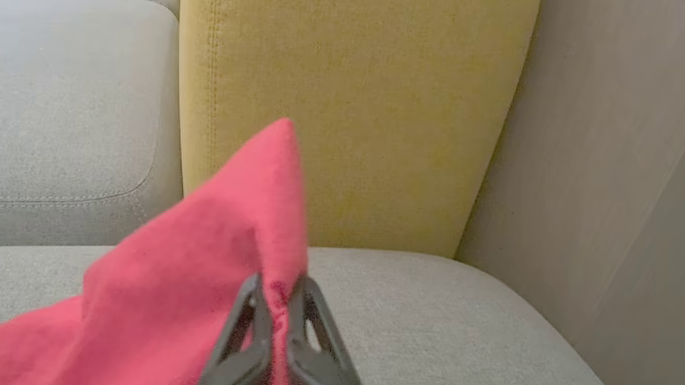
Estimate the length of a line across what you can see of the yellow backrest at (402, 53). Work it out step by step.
Actual span ≈ 30.1 cm
Edges: (181, 53), (524, 53)
Span in pixels = 524 - 181 = 343 px
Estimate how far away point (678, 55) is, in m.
0.317
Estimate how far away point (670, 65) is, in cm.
32.2
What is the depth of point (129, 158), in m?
0.578
